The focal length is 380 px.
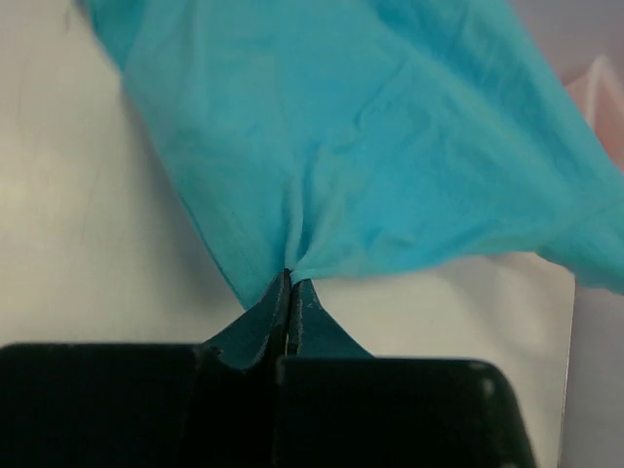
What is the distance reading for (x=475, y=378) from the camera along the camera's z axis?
0.032 meters

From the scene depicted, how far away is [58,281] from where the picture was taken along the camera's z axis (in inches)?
9.61

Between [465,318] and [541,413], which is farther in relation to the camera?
[541,413]

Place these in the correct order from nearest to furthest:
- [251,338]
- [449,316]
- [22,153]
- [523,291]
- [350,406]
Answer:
[350,406] < [251,338] < [22,153] < [449,316] < [523,291]

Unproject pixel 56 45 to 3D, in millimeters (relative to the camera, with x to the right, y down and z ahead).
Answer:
(-170, -128, 252)

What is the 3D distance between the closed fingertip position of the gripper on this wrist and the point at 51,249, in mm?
187

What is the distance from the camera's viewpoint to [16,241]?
0.232 m

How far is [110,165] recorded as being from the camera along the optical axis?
0.876ft

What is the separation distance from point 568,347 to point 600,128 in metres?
0.421

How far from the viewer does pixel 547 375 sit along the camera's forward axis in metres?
0.661

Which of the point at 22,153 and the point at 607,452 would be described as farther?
the point at 607,452

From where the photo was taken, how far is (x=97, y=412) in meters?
0.030

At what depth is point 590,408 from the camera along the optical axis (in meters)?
0.731

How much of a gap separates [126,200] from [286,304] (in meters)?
0.210

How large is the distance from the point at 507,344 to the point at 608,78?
47.0 cm

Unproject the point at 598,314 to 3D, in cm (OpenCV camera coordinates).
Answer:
(59.6, 16.1, 78.1)

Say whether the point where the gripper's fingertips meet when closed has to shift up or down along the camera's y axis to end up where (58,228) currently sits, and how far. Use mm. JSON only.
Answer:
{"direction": "up", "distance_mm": 23}

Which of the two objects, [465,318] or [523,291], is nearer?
[465,318]

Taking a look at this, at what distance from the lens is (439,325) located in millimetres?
482

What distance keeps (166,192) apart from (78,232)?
0.066 m

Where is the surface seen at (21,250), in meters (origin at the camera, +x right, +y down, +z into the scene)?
(-0.179, 0.008, 0.234)

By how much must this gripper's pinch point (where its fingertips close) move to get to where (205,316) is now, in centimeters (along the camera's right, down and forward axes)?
(-7.7, 4.5, 15.1)

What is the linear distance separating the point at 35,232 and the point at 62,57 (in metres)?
0.119

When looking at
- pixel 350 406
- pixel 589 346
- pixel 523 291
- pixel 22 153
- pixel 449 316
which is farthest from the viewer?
pixel 589 346

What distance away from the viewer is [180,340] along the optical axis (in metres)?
0.288

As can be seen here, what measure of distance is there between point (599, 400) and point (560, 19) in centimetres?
68.4

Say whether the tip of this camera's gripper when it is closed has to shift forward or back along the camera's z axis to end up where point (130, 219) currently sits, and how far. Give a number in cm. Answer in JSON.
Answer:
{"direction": "forward", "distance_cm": 12.3}
